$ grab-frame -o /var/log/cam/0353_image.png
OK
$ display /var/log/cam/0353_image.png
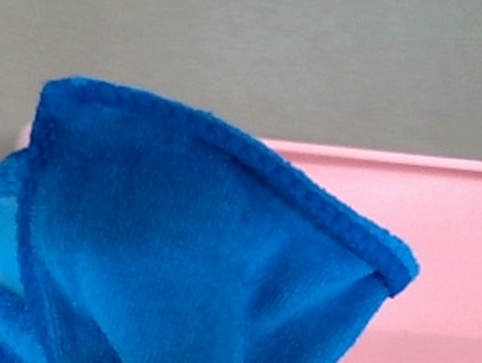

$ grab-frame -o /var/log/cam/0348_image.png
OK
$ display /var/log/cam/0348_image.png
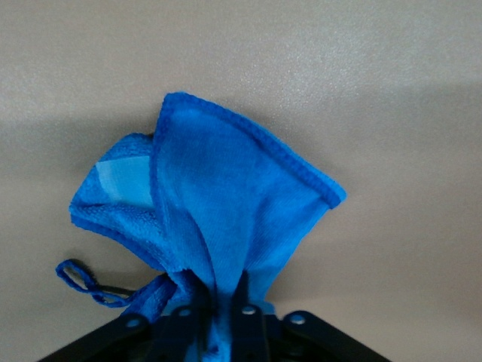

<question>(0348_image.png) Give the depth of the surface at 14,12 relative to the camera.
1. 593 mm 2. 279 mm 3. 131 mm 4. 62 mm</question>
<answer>3</answer>
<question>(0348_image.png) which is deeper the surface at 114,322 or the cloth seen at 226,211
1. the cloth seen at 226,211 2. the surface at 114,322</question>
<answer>1</answer>
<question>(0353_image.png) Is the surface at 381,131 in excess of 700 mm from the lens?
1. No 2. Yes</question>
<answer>1</answer>
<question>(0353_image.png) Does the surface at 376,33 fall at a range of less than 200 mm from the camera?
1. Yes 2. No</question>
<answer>2</answer>
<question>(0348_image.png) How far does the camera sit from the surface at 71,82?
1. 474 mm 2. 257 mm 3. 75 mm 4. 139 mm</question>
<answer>4</answer>
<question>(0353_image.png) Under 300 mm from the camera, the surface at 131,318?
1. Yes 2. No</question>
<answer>1</answer>
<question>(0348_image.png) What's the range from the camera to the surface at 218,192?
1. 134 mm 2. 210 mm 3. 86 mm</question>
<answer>1</answer>
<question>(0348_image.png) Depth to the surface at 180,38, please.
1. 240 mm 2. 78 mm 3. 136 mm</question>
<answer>3</answer>
